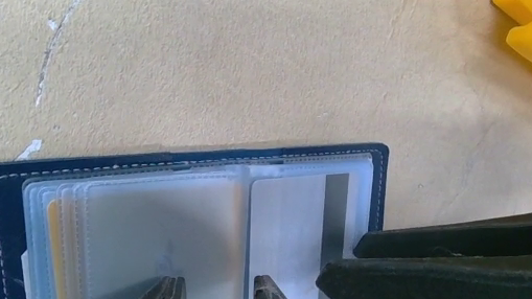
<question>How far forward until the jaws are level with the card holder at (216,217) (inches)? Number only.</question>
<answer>1.2</answer>
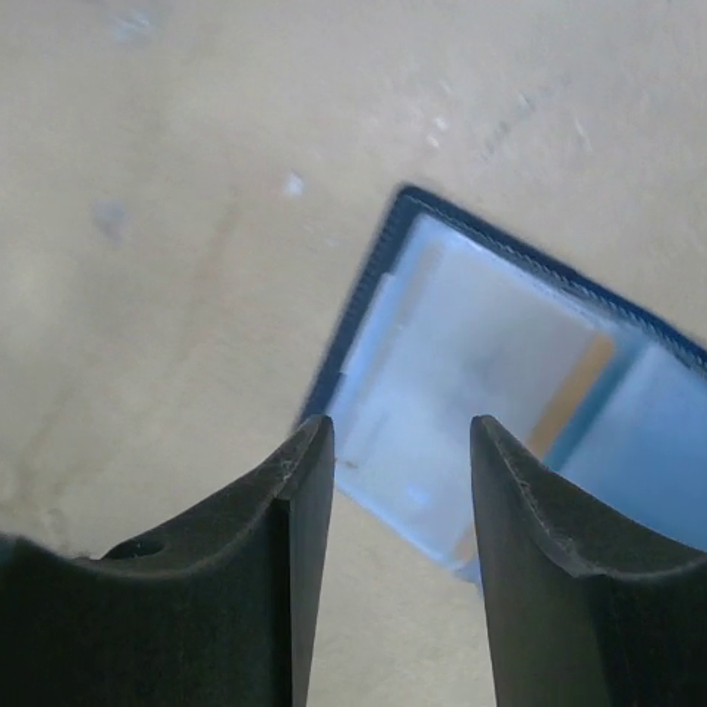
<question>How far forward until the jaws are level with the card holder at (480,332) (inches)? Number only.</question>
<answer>1.8</answer>
